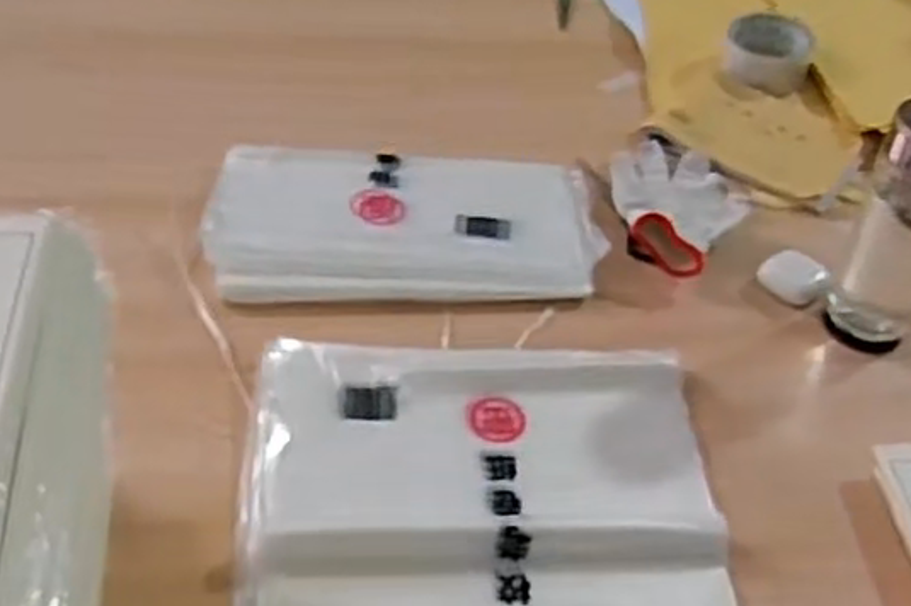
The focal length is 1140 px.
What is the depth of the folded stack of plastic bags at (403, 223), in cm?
95.9
